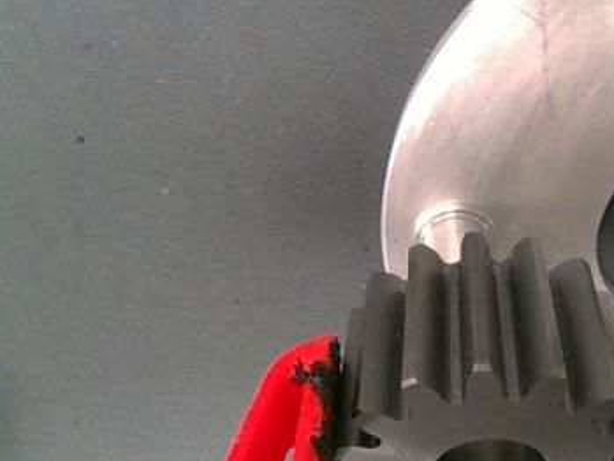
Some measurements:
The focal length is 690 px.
> Please tell me the depth of point <599, 391> as seen from the camera. No need to be exact. Don't use digits.
seventy-six millimetres
> Please determine whether point <424, 389> is closer to the camera than point <227, 136>. Return a boolean.
true
> What depth would a depth sensor at the camera report for point <51, 421>? No need to be exact. Don't use digits.
one hundred ninety-two millimetres
> is the camera less than 100 millimetres away from point <380, 402>
Return a boolean.
true
> Give me the range from the camera to point <104, 203>. No need to be exact. Don't use digits.
one hundred fifty-three millimetres
> i need the depth for point <593, 88>
No need to be exact. Don't use digits.
one hundred eighteen millimetres
